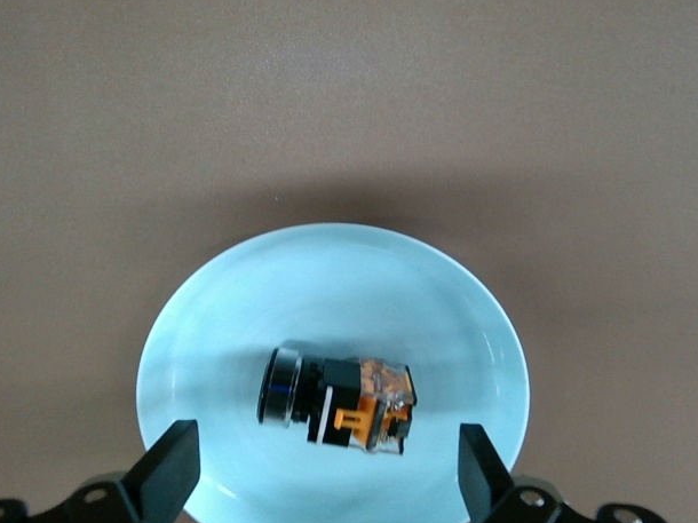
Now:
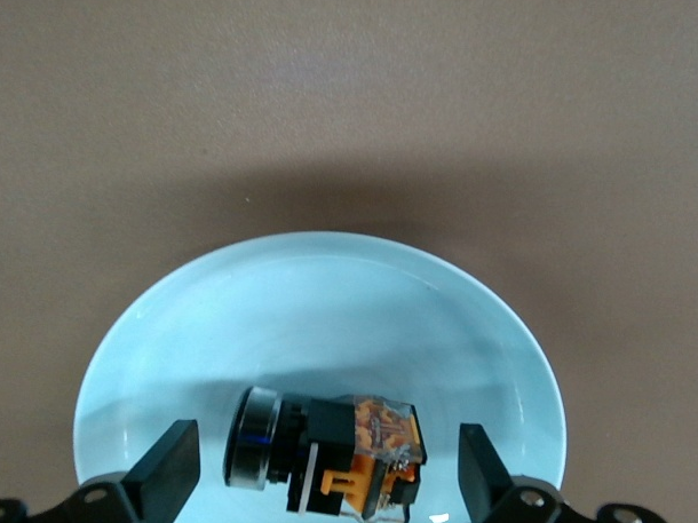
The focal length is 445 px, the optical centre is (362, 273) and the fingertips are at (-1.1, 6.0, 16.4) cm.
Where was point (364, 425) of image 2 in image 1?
[368, 377]
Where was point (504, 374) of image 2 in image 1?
[480, 343]
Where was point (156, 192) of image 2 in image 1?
[204, 193]
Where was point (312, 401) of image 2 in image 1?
[326, 360]
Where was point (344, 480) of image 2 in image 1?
[352, 417]
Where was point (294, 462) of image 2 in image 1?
[314, 403]
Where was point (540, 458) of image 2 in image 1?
[509, 410]
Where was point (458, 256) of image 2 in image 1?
[445, 245]
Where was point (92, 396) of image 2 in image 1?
[151, 357]
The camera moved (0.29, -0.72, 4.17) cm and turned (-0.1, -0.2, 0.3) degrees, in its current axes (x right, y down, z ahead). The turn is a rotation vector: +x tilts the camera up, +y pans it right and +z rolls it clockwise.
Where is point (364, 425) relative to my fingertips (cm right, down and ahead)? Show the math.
Same point in image 1: (368, 377)
Lens distortion: small
Without the rotation = (368, 377) rotated by (0.1, 0.2, -0.3) degrees = (370, 376)
Disparity in y = 376 - 425 = -49 px
Pixels from centre = 376 - 273 = 103 px
Depth = (focal length * move down - pixels from centre * move ahead) / disparity = (445 * (-0.72) - 103 * 4.17) / (-49) = (-320.4 - 429.51) / (-49) = -749.91 / (-49) = 15.3 cm
Right of the camera = (x - centre x) * depth / focal length = (364 - 362) * 15.3 / 445 = 0.1 cm
Down from the camera = (y - centre y) * depth / focal length = (425 - 273) * 15.3 / 445 = 5.2 cm
From the fingertips = (right, down, depth) - fingertips = (0.1, 5.2, 15.3) - (-1.1, 6.0, 16.4) = (1.2, -0.8, -1.1) cm
Would the fingertips close on that exact spot? yes
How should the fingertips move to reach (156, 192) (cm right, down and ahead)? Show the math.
Same point in image 1: (204, 193)
Lens distortion: small
Without the rotation = (204, 193) rotated by (0.1, 0.2, -0.3) degrees = (205, 193)
Disparity in x = 205 - 156 = 49 px
Pixels from centre = 205 - 362 = -157 px
Depth = (focal length * move right - pixels from centre * move ahead) / disparity = (445 * 0.29 - (-157) * 4.17) / 49 = (129.05 - (-654.69)) / 49 = 783.74 / 49 = 16.0 cm
Right of the camera = (x - centre x) * depth / focal length = (156 - 362) * 16.0 / 445 = -7.4 cm
Down from the camera = (y - centre y) * depth / focal length = (192 - 273) * 16.0 / 445 = -2.9 cm
From the fingertips = (right, down, depth) - fingertips = (-7.4, -2.9, 16.0) - (-1.1, 6.0, 16.4) = (-6.3, -8.9, -0.4) cm
Would the fingertips close on that exact spot? no
